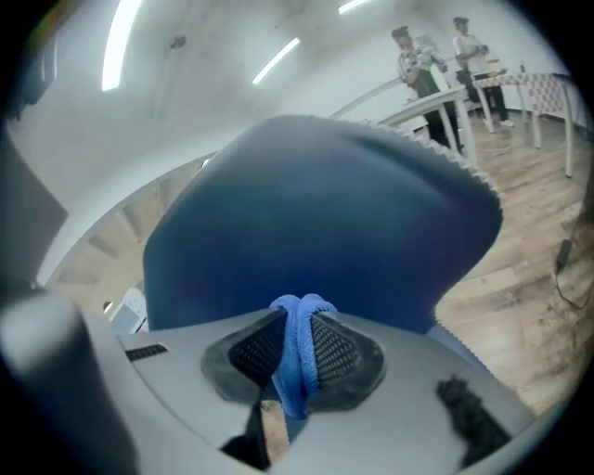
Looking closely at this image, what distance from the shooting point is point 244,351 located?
6.3cm

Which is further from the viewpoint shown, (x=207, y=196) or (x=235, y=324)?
(x=207, y=196)

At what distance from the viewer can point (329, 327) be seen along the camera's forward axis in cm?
7.6

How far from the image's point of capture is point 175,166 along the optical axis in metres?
1.710

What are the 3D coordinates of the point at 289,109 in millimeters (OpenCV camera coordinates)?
(-275, -3611, 3064)

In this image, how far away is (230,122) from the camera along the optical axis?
2.658 meters

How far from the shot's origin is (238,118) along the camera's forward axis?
2848 millimetres

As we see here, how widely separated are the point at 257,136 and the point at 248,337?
151 mm

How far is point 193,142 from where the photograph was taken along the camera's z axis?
196.6cm

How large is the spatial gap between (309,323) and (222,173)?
142mm

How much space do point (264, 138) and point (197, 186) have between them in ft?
0.252

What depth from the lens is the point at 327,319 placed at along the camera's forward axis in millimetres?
80

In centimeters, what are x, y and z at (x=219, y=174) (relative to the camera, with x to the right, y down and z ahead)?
(-7.1, -5.8, 11.0)

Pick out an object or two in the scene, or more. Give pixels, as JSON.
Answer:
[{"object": "bunched blue cloth", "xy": [299, 358]}]

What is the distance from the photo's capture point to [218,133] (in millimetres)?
2387

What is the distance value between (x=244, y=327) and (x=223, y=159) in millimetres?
135

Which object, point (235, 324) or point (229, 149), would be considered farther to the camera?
point (229, 149)

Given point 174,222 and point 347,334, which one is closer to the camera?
point 347,334
